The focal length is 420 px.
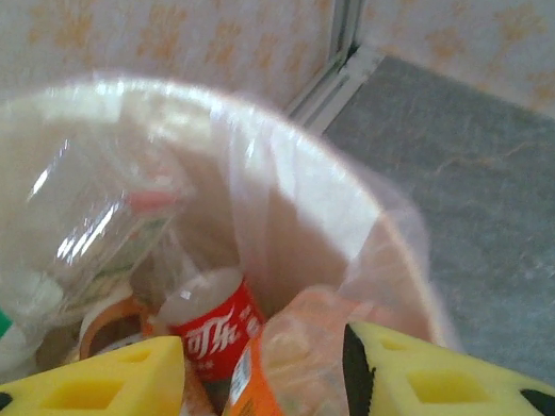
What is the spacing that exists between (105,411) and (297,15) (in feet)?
1.762

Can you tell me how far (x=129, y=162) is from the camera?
0.800 ft

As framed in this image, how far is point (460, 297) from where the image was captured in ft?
1.486

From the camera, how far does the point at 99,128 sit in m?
0.218

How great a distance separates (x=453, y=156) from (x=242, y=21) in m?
0.311

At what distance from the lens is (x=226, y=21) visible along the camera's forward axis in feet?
1.324

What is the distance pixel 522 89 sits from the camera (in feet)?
1.878

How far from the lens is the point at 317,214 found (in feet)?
0.676

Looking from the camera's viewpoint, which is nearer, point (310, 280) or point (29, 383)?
point (29, 383)

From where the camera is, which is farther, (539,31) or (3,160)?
(539,31)

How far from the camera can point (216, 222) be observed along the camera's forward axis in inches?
11.18

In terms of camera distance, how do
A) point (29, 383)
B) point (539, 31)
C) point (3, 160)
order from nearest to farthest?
point (29, 383)
point (3, 160)
point (539, 31)

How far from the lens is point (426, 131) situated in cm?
55.9

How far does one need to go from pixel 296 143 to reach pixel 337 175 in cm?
2.5

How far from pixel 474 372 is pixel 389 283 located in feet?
0.306

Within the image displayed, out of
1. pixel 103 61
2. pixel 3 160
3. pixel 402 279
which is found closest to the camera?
pixel 402 279

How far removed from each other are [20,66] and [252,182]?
6.47 inches

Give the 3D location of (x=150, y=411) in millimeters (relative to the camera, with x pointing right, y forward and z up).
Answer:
(-22, 73, -35)

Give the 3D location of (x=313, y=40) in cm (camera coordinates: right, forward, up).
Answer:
(5.2, 60.2, 24.4)

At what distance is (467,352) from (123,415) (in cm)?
43.6

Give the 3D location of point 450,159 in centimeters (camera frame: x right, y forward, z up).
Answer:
(21.8, 53.7, 6.2)

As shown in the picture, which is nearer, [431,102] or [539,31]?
[539,31]

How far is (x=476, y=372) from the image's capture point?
70mm
